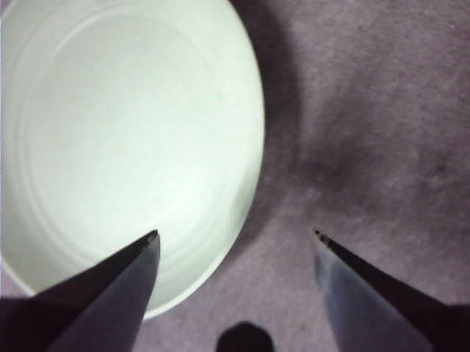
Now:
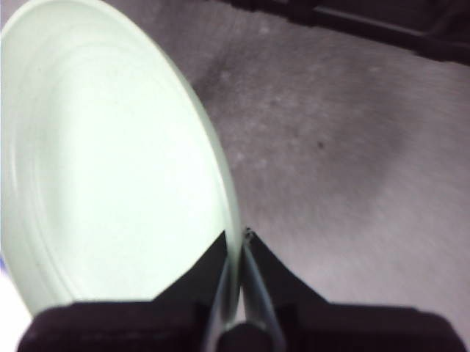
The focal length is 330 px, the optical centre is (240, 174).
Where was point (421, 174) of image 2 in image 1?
out of view
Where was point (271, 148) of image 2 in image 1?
[382, 187]
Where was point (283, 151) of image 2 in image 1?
[408, 197]
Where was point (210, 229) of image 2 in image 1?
moved
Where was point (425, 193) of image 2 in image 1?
out of view
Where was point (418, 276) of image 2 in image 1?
out of view
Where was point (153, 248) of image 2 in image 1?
out of view
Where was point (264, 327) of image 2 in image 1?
on the gripper
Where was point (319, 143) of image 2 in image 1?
out of view
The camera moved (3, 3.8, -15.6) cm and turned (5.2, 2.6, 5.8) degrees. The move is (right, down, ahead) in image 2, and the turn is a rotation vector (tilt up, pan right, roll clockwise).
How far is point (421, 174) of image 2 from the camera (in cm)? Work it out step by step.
In image 1: out of view, so can't triangulate
Depth ≈ 27.0 cm
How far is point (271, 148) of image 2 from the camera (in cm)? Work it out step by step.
In image 1: (382, 187)
Lens distortion: small
With the camera's turn undone = (382, 187) rotated by (-5.2, -2.6, -5.8) degrees = (367, 203)
Shift in x = 367 - 271 = 96 px
Pixels from centre = 367 - 240 = 127 px
Depth = (focal length · move right - pixels from centre · move ahead) / shift = (330 · 3 - 127 · (-15.6)) / 96 = (990 - (-1981.2)) / 96 = 2971.2 / 96 = 30.9 cm
